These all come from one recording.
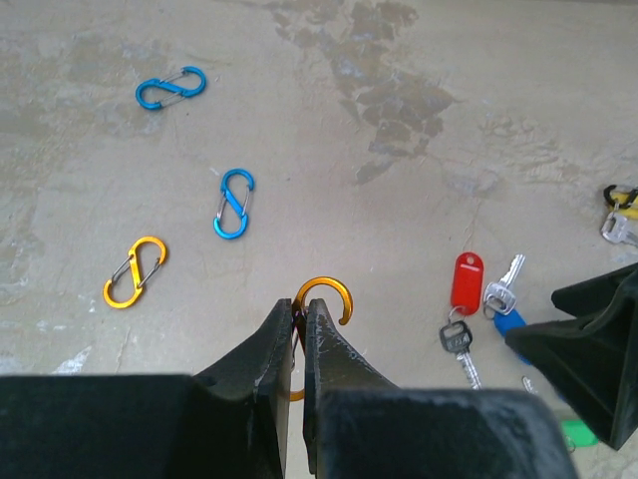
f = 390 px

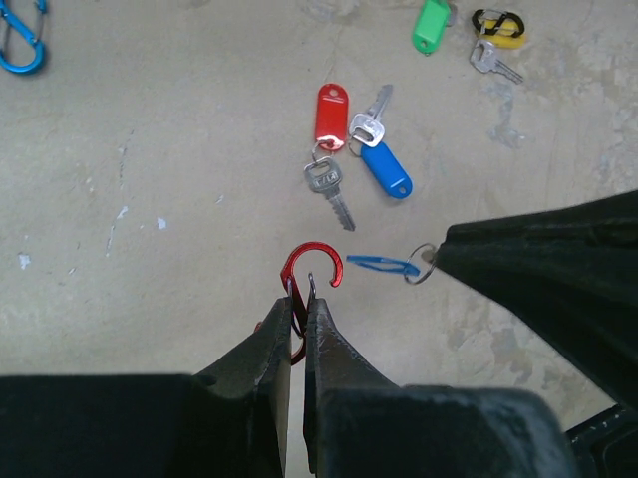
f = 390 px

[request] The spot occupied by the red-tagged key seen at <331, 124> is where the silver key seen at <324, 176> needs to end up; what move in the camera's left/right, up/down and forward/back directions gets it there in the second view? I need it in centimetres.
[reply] right: 0 / up: 4 / forward: 0
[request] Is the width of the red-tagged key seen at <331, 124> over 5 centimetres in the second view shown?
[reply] nope
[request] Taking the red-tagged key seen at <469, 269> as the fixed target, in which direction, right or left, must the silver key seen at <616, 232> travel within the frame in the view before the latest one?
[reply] left
